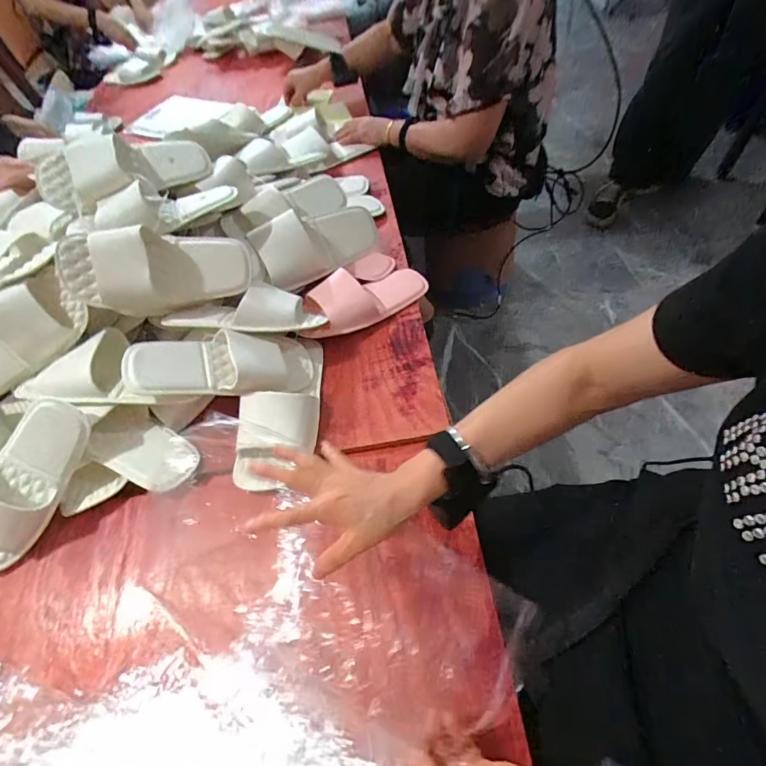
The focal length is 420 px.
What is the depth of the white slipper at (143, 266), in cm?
56.5
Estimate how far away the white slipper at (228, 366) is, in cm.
56.3
